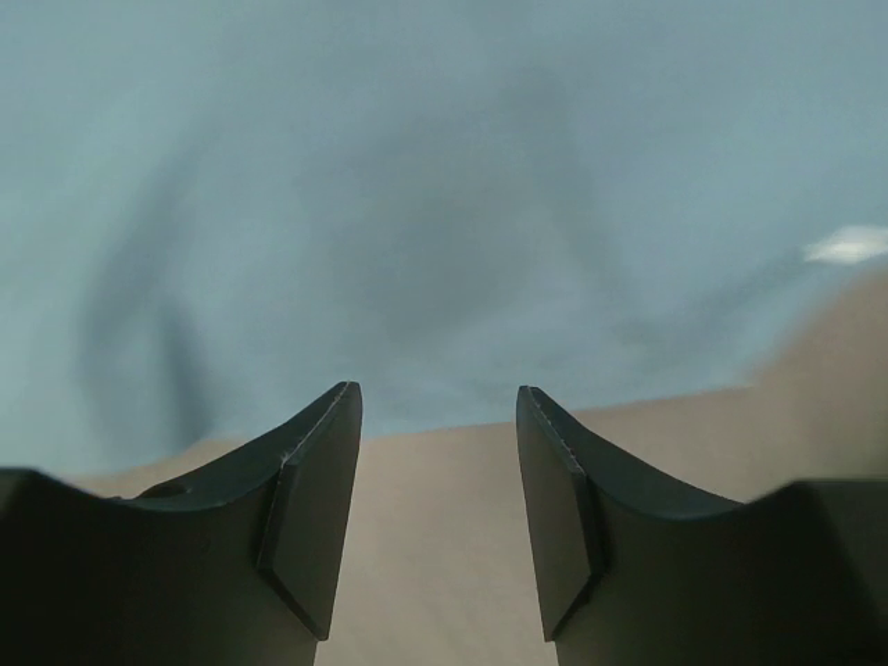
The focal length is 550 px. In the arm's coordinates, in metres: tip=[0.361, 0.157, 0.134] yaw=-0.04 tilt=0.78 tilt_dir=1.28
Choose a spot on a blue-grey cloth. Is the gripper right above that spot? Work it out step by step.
Blue-grey cloth: pixel (446, 204)
Going straight down, the gripper lands at: (384, 343)
Error right in the image: about 0.027 m
Error up in the image: about 0.063 m
Image right, in the arm's axes = (cos(yaw), sin(yaw)) = (cos(-0.04), sin(-0.04)) = (0.999, -0.040)
Image up, in the arm's axes = (-sin(yaw), cos(yaw)) = (0.040, 0.999)
Move = error right * image right + error up * image up = 0.027 * (0.999, -0.040) + 0.063 * (0.040, 0.999) = (0.029, 0.062) m
Goal = tip + move = (0.361, 0.157) + (0.029, 0.062) = (0.390, 0.219) m
Distance to move = sqrt(0.029^2 + 0.062^2) = 0.068 m
Lined up (within 0.02 m)? 0.068 >= 0.02, so no
